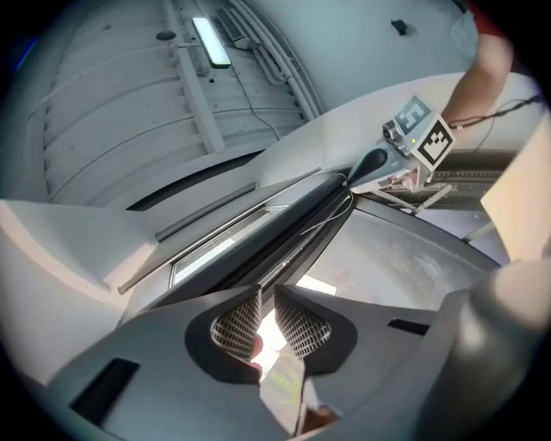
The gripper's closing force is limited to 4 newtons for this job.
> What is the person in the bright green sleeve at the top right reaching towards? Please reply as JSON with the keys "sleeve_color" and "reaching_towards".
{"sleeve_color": "red, not green", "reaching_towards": "a device with black-and-white square markers"}
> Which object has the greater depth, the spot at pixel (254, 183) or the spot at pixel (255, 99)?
spot at pixel (255, 99)
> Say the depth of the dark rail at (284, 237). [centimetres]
25.3
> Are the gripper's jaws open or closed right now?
Partly open
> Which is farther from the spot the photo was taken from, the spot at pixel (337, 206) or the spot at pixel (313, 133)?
spot at pixel (313, 133)
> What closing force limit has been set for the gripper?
The closing force limit is 4 newtons.
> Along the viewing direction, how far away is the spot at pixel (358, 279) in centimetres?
24.0
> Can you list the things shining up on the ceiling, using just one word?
Light
